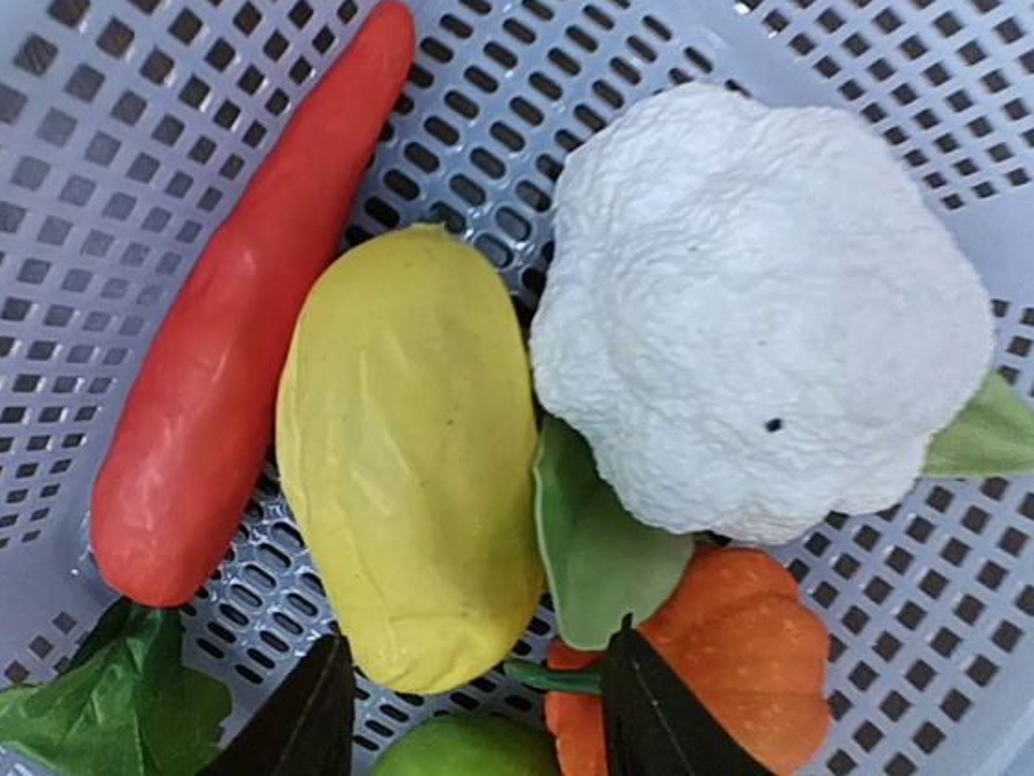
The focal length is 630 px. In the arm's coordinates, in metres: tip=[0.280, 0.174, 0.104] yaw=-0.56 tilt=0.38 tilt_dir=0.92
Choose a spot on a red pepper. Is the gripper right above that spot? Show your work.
Red pepper: pixel (174, 485)
Spot straight below the gripper: (471, 577)
Offset right in the image ≈ -0.072 m
Offset up in the image ≈ 0.016 m
Image right, in the arm's axes = (cos(yaw), sin(yaw)) = (cos(-0.56), sin(-0.56)) = (0.847, -0.531)
Image up, in the arm's axes = (-sin(yaw), cos(yaw)) = (0.531, 0.847)
Move = offset right * image right + offset up * image up = -0.072 * (0.847, -0.531) + 0.016 * (0.531, 0.847) = (-0.052, 0.052) m
Goal = tip + move = (0.280, 0.174) + (-0.052, 0.052) = (0.228, 0.226) m
Distance to move = sqrt((-0.052)^2 + 0.052^2) = 0.074 m
Lined up (within 0.02 m)? 0.074 >= 0.02, so no
